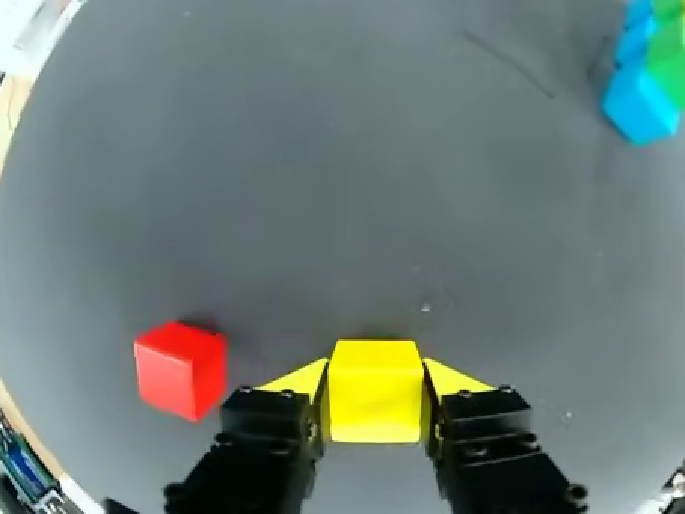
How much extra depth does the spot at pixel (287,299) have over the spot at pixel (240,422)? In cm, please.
About 6.0 cm

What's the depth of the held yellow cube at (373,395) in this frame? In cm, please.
About 9.4 cm

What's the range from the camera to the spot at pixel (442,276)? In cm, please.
About 12.1 cm

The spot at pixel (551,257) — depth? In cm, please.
About 11.4 cm

